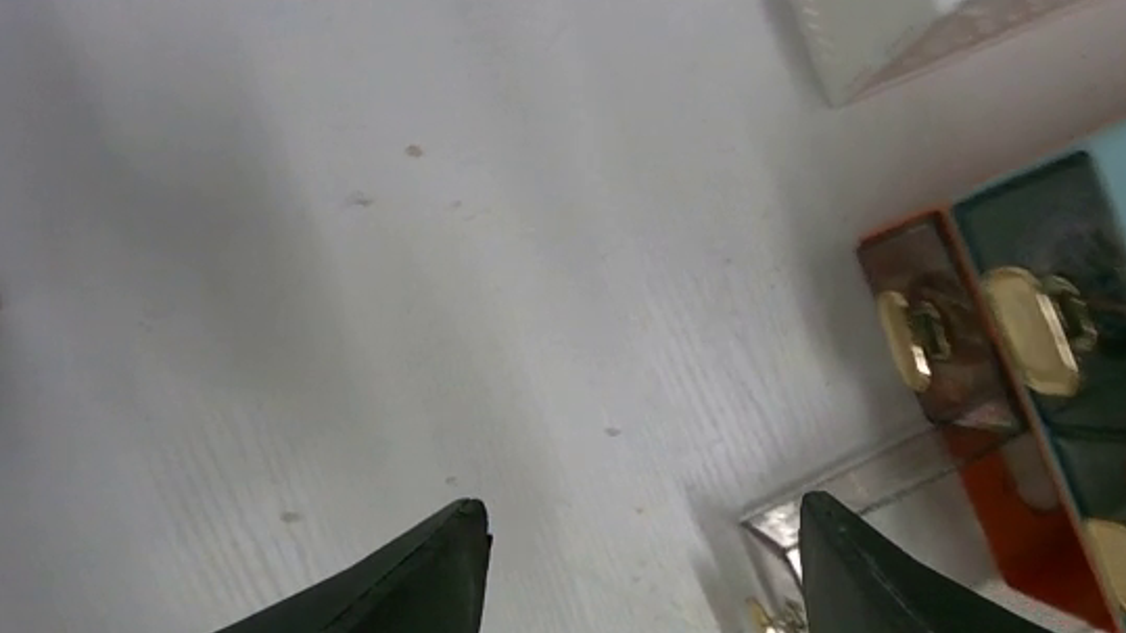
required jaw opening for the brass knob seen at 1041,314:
2.5 cm
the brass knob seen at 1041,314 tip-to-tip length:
3.7 cm
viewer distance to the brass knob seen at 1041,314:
22.0 cm
